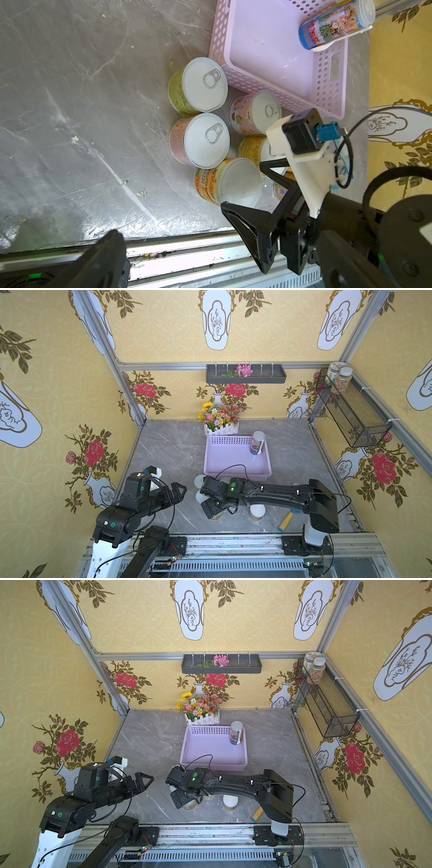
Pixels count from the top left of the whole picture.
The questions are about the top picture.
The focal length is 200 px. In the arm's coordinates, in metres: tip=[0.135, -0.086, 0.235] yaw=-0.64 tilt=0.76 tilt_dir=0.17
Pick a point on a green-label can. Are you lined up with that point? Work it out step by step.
Green-label can: at (198, 86)
Where the gripper would land if it went straight down: (127, 173)
Gap right in the image ~ 0.082 m
Gap up in the image ~ 0.115 m
Image right, in the arm's axes = (cos(yaw), sin(yaw)) = (cos(-0.64), sin(-0.64)) = (0.802, -0.597)
Image up, in the arm's axes = (-sin(yaw), cos(yaw)) = (0.597, 0.802)
Move = gap right * image right + gap up * image up = 0.082 * (0.802, -0.597) + 0.115 * (0.597, 0.802) = (0.134, 0.043) m
Target = tip + move = (0.135, -0.086) + (0.134, 0.043) = (0.269, -0.043) m
Length of the move = sqrt(0.134**2 + 0.043**2) = 0.141 m
Lined up (within 0.02 m)? 0.141 >= 0.02, so no
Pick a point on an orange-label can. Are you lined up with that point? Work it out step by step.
Orange-label can: at (228, 181)
Where the gripper would land if it went straight down: (127, 173)
Gap right in the image ~ 0.116 m
Gap up in the image ~ -0.011 m
Image right, in the arm's axes = (cos(yaw), sin(yaw)) = (cos(-0.64), sin(-0.64)) = (0.802, -0.597)
Image up, in the arm's axes = (-sin(yaw), cos(yaw)) = (0.597, 0.802)
Move = gap right * image right + gap up * image up = 0.116 * (0.802, -0.597) + (-0.011) * (0.597, 0.802) = (0.086, -0.078) m
Target = tip + move = (0.135, -0.086) + (0.086, -0.078) = (0.221, -0.164) m
Length of the move = sqrt(0.086**2 + (-0.078)**2) = 0.116 m
Lined up (within 0.02 m)? 0.116 >= 0.02, so no
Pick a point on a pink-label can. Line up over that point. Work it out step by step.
Pink-label can: at (202, 141)
Where the gripper would land if it went straight down: (127, 173)
Gap right in the image ~ 0.088 m
Gap up in the image ~ 0.042 m
Image right, in the arm's axes = (cos(yaw), sin(yaw)) = (cos(-0.64), sin(-0.64)) = (0.802, -0.597)
Image up, in the arm's axes = (-sin(yaw), cos(yaw)) = (0.597, 0.802)
Move = gap right * image right + gap up * image up = 0.088 * (0.802, -0.597) + 0.042 * (0.597, 0.802) = (0.096, -0.019) m
Target = tip + move = (0.135, -0.086) + (0.096, -0.019) = (0.231, -0.105) m
Length of the move = sqrt(0.096**2 + (-0.019)**2) = 0.098 m
Lined up before moving (within 0.02 m)? 0.098 >= 0.02, so no
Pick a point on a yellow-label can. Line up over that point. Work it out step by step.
Yellow-label can: at (251, 147)
Where the gripper would land if it went straight down: (127, 173)
Gap right in the image ~ 0.202 m
Gap up in the image ~ 0.030 m
Image right, in the arm's axes = (cos(yaw), sin(yaw)) = (cos(-0.64), sin(-0.64)) = (0.802, -0.597)
Image up, in the arm's axes = (-sin(yaw), cos(yaw)) = (0.597, 0.802)
Move = gap right * image right + gap up * image up = 0.202 * (0.802, -0.597) + 0.030 * (0.597, 0.802) = (0.180, -0.097) m
Target = tip + move = (0.135, -0.086) + (0.180, -0.097) = (0.315, -0.183) m
Length of the move = sqrt(0.180**2 + (-0.097)**2) = 0.204 m
Lined up before moving (within 0.02 m)? 0.204 >= 0.02, so no
